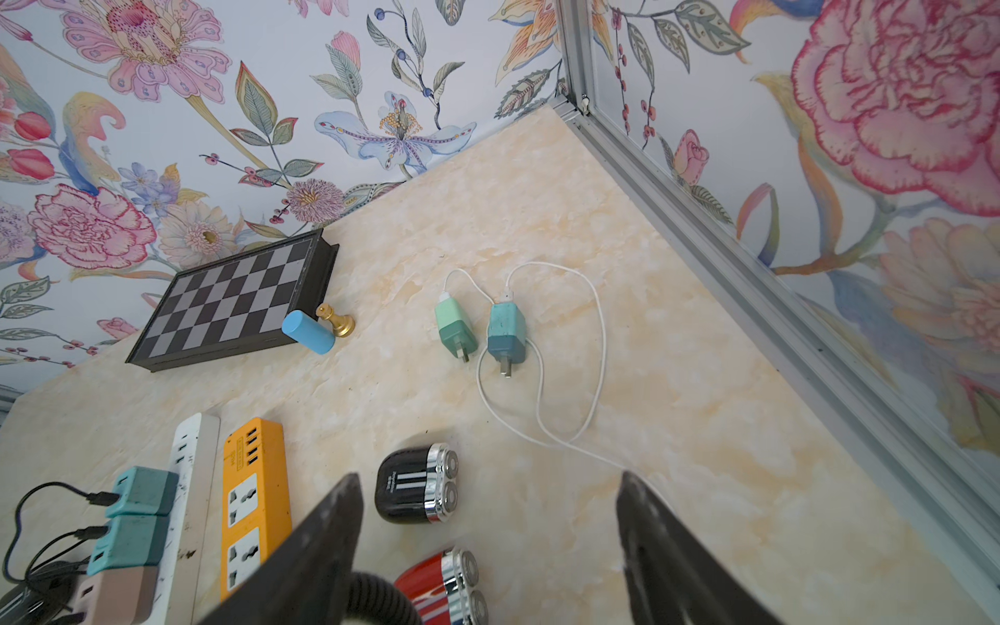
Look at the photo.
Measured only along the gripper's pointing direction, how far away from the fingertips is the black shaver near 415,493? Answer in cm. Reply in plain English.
Projected onto the approach axis, the distance from the fingertips to the black shaver near 415,493 comes to 12.7 cm.

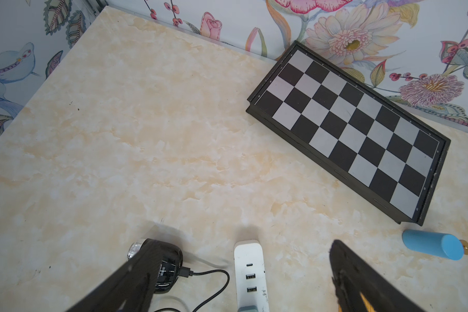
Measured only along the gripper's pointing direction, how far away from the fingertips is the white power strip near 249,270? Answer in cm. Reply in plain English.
Projected onto the approach axis, the distance from the fingertips to the white power strip near 249,270 comes to 8.0 cm.

